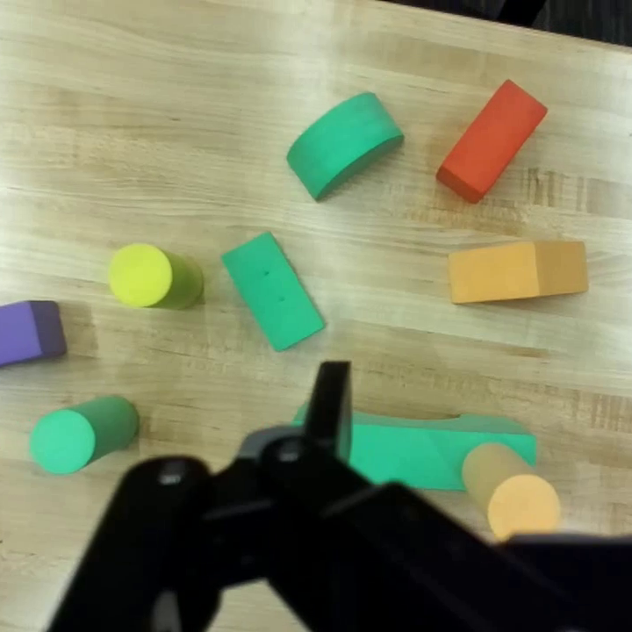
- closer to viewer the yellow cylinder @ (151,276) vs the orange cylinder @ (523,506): The orange cylinder
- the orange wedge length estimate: 10.0 cm
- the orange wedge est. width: 3.8 cm
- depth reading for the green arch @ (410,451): 39.2 cm
